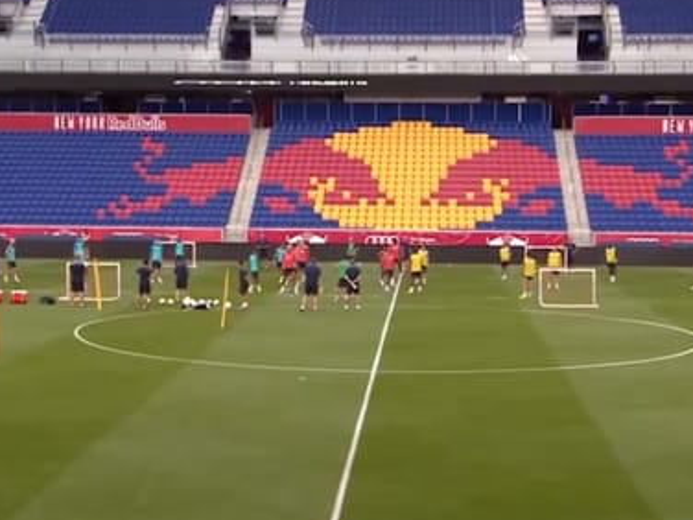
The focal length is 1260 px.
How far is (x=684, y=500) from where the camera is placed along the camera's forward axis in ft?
48.7

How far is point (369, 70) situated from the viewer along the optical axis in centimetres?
6160

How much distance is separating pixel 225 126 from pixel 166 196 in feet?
25.4

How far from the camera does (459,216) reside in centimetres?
5830

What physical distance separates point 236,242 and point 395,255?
48.9ft

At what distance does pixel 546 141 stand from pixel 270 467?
166 feet

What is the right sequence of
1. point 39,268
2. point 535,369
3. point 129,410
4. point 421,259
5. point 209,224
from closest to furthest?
point 129,410 → point 535,369 → point 421,259 → point 39,268 → point 209,224

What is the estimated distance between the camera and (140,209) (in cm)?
5862

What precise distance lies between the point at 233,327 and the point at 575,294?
45.0 ft

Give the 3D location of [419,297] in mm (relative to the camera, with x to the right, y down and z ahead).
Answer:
(2197, 1142, 38300)

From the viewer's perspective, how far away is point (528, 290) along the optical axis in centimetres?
4043

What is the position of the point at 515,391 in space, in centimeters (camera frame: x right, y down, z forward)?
(289, 226, 2185)

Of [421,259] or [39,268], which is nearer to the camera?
[421,259]

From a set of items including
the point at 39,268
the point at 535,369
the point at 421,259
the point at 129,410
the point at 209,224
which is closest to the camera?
the point at 129,410

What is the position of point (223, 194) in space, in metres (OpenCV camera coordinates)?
(-5.84, -3.12, 59.93)

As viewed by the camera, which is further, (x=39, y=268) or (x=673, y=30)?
(x=673, y=30)

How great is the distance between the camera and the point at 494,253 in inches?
2087

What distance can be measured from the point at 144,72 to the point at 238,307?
2964cm

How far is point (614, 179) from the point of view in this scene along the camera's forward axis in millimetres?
60904

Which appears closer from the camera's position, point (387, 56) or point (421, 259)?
point (421, 259)

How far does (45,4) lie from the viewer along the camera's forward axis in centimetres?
6613

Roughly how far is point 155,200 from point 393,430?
42282 mm

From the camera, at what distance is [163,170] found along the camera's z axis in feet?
203
